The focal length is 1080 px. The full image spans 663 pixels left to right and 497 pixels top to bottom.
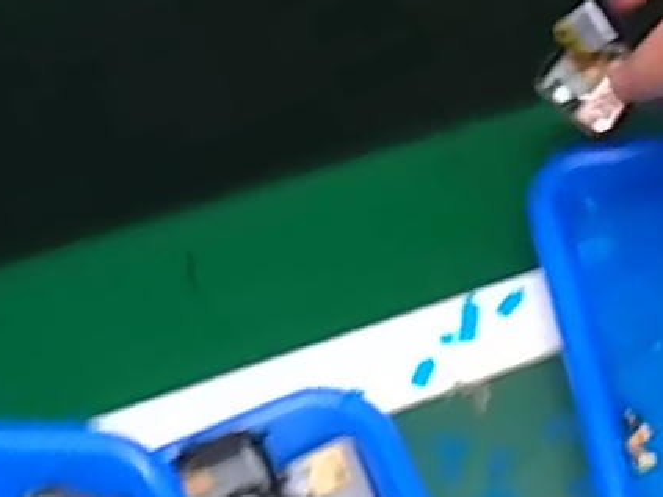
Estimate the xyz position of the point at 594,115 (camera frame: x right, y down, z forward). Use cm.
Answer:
(11.5, -5.9, 46.3)

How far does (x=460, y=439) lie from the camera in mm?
426

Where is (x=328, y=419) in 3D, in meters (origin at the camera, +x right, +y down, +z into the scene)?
(0.000, 0.064, 0.410)

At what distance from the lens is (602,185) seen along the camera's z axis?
0.458m

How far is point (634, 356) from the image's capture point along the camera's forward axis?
1.395 feet

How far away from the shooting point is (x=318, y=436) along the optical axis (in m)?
0.412

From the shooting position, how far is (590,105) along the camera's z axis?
463 millimetres

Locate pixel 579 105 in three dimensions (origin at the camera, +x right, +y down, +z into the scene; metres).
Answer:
(0.109, -0.063, 0.467)

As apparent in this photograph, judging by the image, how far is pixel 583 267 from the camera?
0.443 metres

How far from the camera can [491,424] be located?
0.428 m

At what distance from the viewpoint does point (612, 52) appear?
45.8 centimetres

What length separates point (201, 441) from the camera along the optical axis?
408mm
